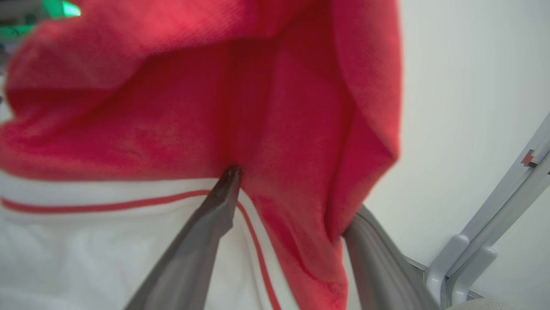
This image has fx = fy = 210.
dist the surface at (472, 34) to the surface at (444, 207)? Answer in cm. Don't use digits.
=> forty-two centimetres
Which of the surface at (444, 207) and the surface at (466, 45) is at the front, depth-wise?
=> the surface at (466, 45)
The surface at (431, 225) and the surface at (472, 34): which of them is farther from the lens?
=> the surface at (431, 225)
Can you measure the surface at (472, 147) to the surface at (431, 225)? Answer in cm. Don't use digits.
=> twenty-four centimetres
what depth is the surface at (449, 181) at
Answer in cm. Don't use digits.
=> fifty-three centimetres
